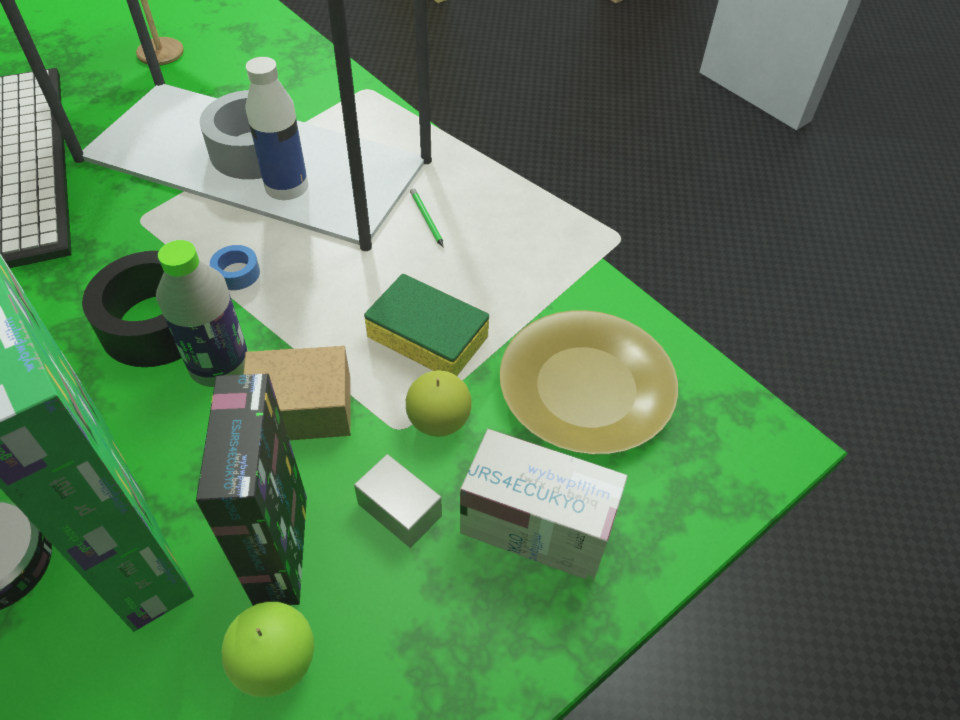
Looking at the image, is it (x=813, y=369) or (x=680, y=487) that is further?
(x=813, y=369)

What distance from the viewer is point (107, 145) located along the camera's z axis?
38.08 inches

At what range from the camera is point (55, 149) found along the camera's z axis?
3.118 feet

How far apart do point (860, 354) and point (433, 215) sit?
1.078 metres

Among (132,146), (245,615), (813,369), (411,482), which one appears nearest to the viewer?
(245,615)

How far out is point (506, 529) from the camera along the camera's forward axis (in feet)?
2.084

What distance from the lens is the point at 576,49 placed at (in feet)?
7.422

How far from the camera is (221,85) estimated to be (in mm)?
1062

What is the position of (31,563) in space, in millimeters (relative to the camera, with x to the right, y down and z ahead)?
(-349, 158, 620)

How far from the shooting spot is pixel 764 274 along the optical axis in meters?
1.732

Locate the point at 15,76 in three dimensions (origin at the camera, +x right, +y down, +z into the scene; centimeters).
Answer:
(-60.3, -36.8, 103.5)

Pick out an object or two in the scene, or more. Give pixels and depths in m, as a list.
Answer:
- box (540,504): 0.606 m

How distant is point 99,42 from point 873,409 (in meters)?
1.448

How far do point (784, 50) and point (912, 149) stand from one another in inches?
16.41

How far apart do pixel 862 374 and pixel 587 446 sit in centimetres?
108.2

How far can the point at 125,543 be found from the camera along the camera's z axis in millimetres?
535

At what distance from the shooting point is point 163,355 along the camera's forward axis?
76.5 cm

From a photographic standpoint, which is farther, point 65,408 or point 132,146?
point 132,146
